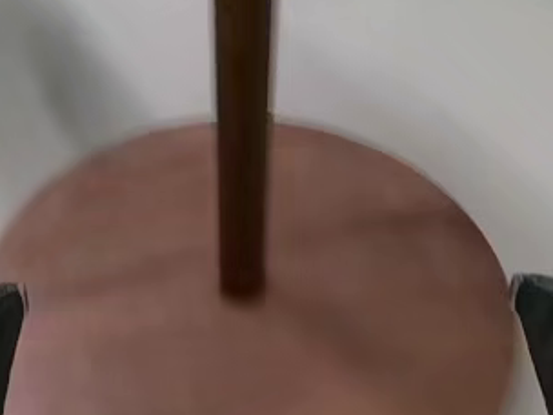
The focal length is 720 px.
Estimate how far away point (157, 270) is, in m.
0.194
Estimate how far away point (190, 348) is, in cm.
17.7
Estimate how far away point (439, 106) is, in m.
0.255
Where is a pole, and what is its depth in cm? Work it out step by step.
Pixel: (242, 39)
Opposite edges: (215, 51), (271, 51)
Size in pixels = 271 - 215 = 56 px
Physical size ~ 1.1 cm
Distance from the camera = focal length * physical size / size in pixels = 720 * 1.1 / 56 = 14.1 cm
